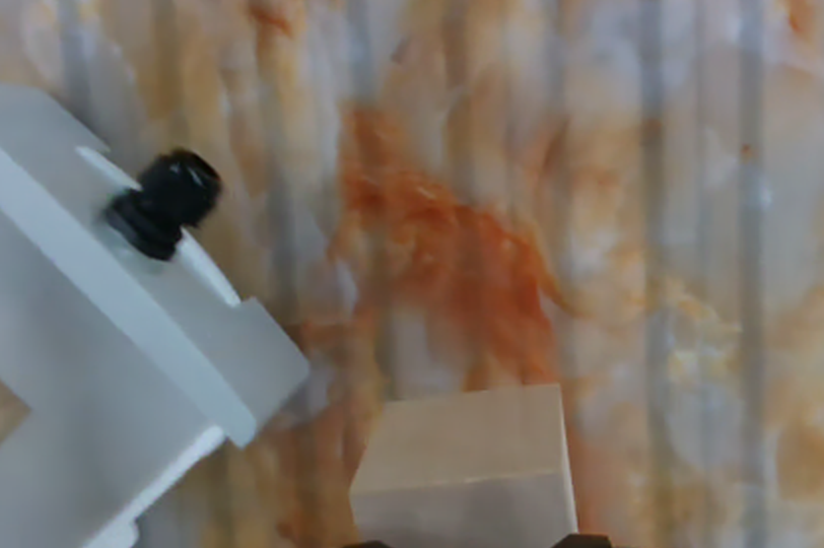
In the real world, the longest dimension of the black knob at column 150, row 213 is about 0.038 meters.
From where the picture was taken, the black knob at column 150, row 213 is about 0.306 meters away.
The true width of the black knob at column 150, row 213 is 0.023 meters.
